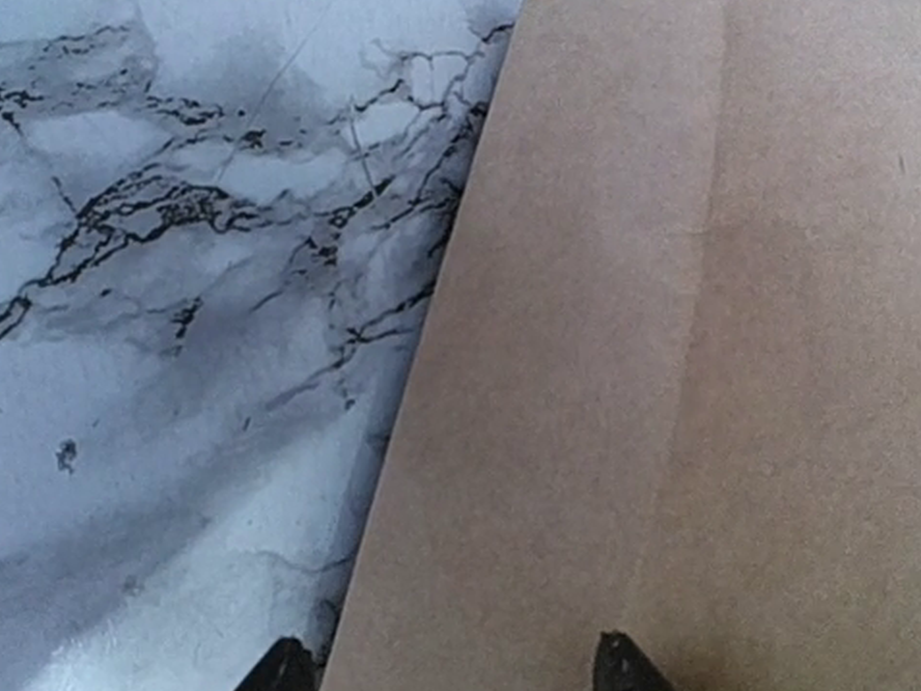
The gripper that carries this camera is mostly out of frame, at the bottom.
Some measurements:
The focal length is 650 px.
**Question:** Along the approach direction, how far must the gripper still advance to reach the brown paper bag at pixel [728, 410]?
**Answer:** 1.6 centimetres.

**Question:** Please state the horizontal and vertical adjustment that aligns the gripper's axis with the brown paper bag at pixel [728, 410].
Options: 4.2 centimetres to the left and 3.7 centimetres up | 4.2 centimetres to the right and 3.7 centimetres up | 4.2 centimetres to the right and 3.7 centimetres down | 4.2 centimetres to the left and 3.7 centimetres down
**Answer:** 4.2 centimetres to the right and 3.7 centimetres up

